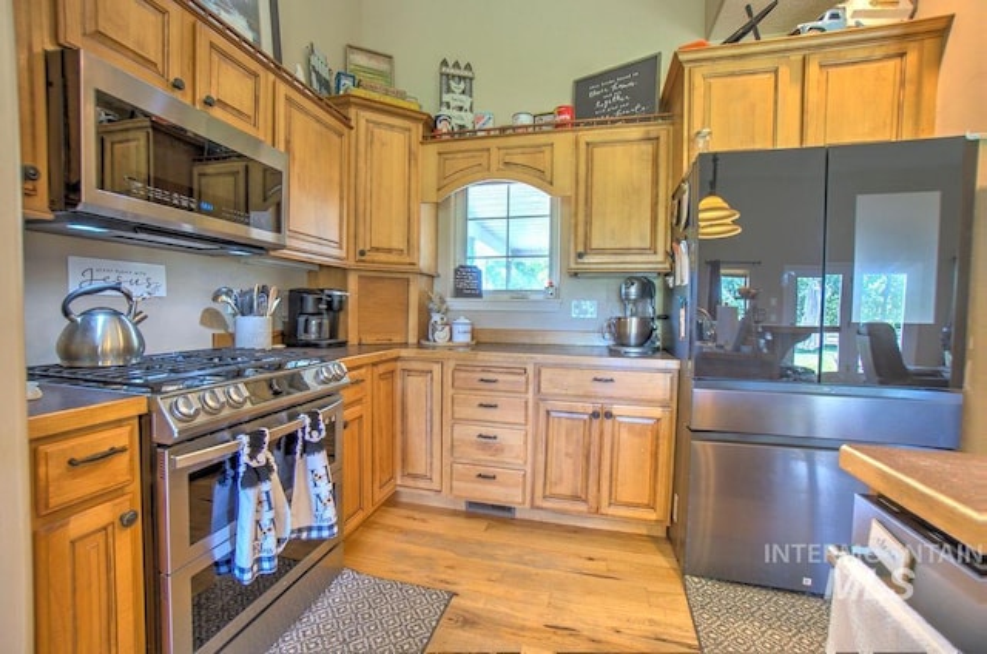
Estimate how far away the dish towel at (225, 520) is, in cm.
128.1
